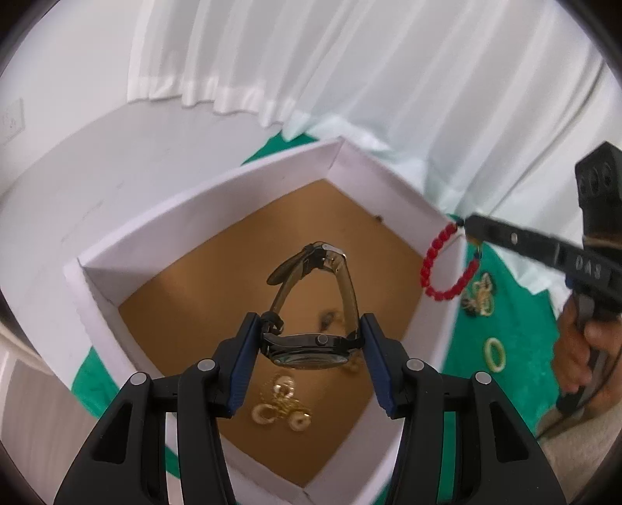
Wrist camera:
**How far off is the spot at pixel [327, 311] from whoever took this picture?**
approximately 30.6 cm

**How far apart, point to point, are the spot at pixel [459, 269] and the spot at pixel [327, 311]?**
approximately 20.4 cm

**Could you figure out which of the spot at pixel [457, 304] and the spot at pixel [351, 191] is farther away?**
the spot at pixel [351, 191]

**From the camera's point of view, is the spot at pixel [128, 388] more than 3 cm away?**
yep

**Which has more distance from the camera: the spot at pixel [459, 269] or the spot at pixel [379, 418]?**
the spot at pixel [459, 269]

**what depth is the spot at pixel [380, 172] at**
approximately 40.9 cm

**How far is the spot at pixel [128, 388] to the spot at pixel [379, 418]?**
approximately 23.4 cm

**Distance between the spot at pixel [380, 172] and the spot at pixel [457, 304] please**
approximately 27.1 cm

